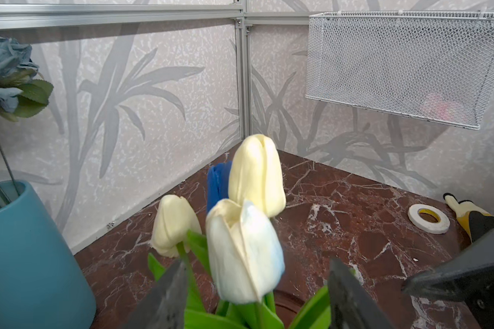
By how much, and which way, is the teal vase at (25, 279) off to the side of the gripper (millimetres)? Use a full sentence.
Answer:
To line the gripper up with the teal vase at (25, 279), it needs to move 253 millimetres left.
How far does the hand need to go straight ahead to be even with the teal vase at (25, 279) (millimetres)? Use a full sentence.
Answer:
The approach-axis offset between the TCP and the teal vase at (25, 279) is 117 millimetres.
I want to point straight at the teal vase at (25, 279). In my camera view, up or down? Use a full sentence.
Answer:
In the wrist camera image, pointing straight at the teal vase at (25, 279) requires the gripper to move down.
